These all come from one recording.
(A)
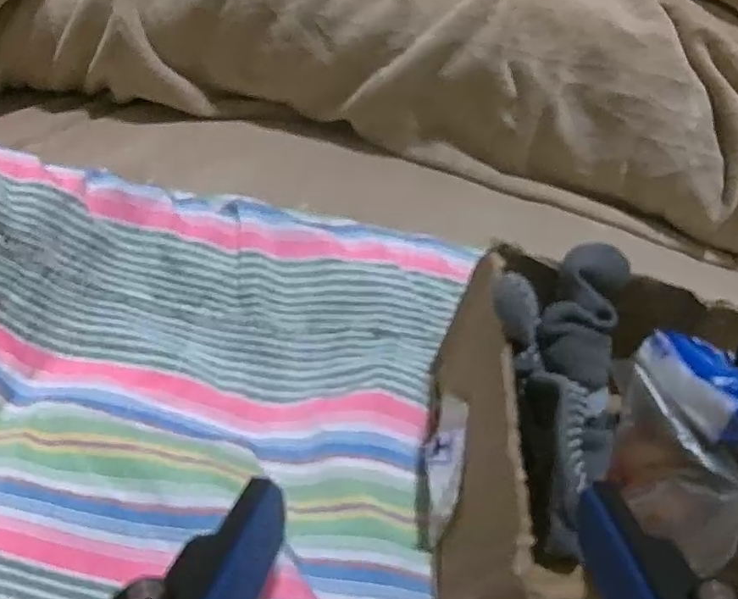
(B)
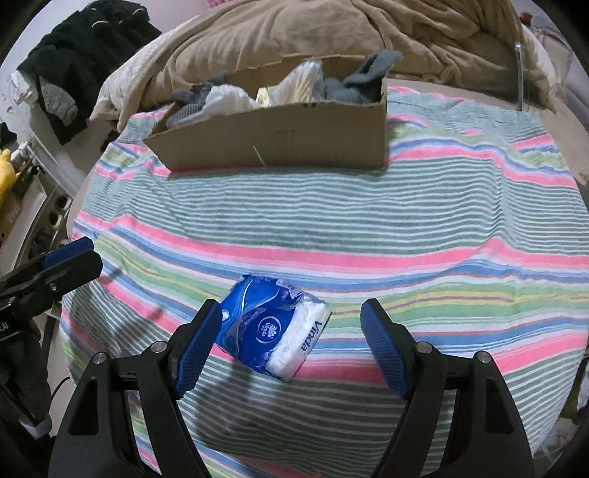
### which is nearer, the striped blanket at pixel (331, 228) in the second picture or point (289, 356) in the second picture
point (289, 356) in the second picture

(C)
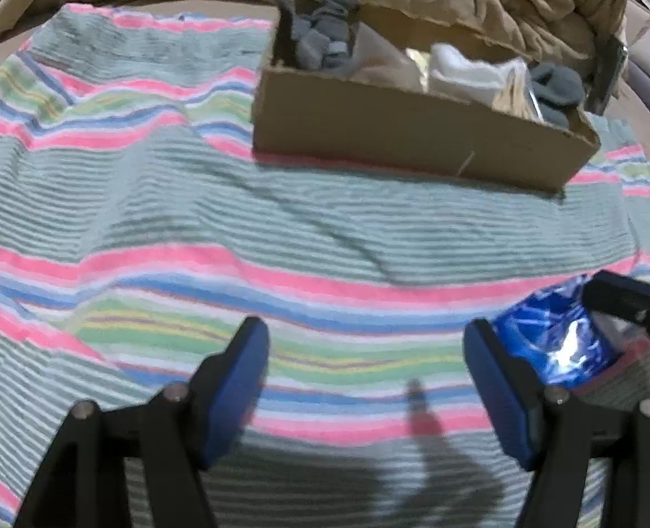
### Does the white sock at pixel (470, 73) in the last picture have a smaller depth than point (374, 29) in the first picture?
yep

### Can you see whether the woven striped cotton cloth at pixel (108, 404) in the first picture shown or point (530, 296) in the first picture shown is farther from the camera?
the woven striped cotton cloth at pixel (108, 404) in the first picture shown

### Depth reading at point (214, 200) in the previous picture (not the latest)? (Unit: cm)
around 20.4 cm

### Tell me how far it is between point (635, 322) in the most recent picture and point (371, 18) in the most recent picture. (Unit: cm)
around 28.2 cm

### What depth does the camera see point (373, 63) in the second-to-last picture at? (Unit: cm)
around 15.1 cm

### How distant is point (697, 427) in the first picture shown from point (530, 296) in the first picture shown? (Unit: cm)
around 7.0 cm

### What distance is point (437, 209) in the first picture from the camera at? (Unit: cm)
around 36.1 cm

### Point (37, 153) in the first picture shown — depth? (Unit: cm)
around 31.5 cm

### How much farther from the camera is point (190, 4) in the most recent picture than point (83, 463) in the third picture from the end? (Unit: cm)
19.0 cm

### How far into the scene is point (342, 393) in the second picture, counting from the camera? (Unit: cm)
around 8.8 cm

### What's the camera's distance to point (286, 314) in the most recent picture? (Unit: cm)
around 16.4 cm

